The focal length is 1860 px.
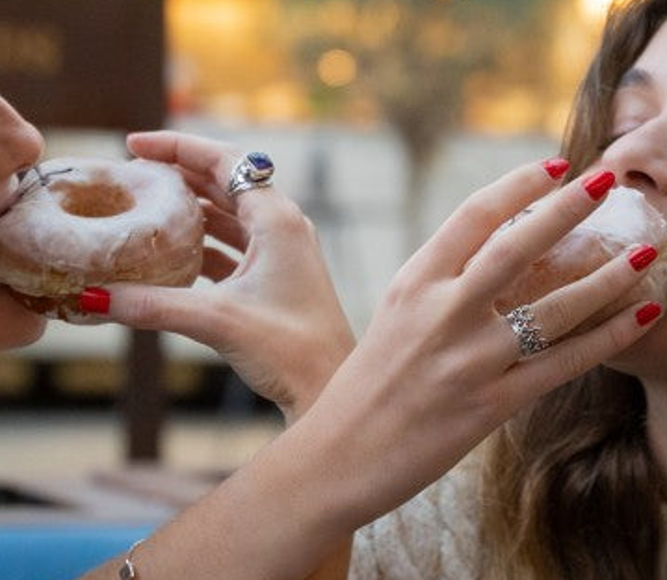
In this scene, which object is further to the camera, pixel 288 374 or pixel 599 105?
pixel 599 105

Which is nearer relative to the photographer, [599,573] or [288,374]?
[288,374]

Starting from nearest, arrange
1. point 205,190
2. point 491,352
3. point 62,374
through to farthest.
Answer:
point 491,352 → point 205,190 → point 62,374

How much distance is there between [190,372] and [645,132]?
7.68 m

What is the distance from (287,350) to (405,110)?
22.7 ft

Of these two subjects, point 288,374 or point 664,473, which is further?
point 664,473

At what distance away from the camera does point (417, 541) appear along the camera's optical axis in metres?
1.74

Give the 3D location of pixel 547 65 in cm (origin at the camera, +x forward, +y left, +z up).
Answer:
(954, -109, 115)

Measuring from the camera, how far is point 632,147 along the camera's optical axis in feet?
5.20

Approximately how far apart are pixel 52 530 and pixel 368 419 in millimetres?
1038

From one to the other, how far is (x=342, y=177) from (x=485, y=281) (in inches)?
298

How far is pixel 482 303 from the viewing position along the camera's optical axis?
4.24 ft

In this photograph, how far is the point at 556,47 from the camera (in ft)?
32.6

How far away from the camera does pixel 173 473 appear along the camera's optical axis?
3024 mm

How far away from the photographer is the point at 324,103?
8.67 m

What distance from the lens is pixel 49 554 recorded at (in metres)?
2.20

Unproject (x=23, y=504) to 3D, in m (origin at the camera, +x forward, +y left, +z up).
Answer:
(3.02, 0.51, -0.35)

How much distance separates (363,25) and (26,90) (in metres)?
5.14

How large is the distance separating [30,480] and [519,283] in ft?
6.20

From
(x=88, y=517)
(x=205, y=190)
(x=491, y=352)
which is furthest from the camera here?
(x=88, y=517)

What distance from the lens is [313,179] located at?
28.3ft

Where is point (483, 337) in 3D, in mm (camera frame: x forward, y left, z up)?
(1302, -105, -33)

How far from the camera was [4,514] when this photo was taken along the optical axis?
240 cm
